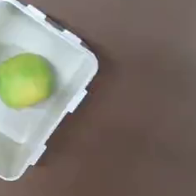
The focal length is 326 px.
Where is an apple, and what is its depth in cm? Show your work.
Pixel: (24, 79)
Opposite edges: (15, 55), (35, 105)
Span in pixels = √((35 − 15)² + (105 − 55)²) = 54 px
Actual span ≈ 7.6 cm
Depth = focal length × actual span ÷ span in pixels = 326 × 7.6 ÷ 54 = 45.9 cm
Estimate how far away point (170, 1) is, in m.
0.47
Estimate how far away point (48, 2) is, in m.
0.47
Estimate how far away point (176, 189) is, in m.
0.59
